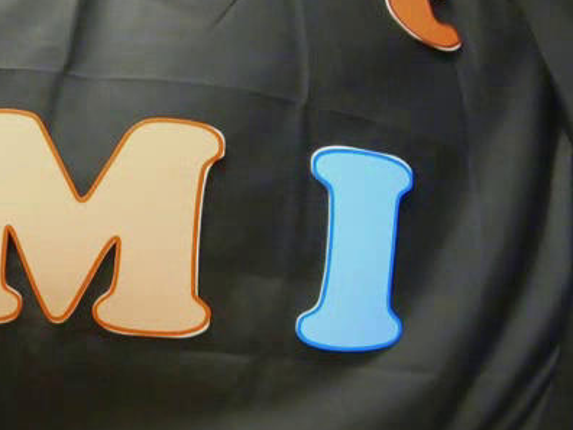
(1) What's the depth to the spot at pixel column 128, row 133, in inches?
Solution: 23.3 inches.
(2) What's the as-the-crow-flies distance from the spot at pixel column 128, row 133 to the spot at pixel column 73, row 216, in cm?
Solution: 14.8 centimeters.
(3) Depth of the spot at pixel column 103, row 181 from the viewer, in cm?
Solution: 57.1 centimeters.
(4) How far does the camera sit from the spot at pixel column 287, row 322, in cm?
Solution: 62.0 centimeters.
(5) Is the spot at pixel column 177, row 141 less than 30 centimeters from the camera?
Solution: No.
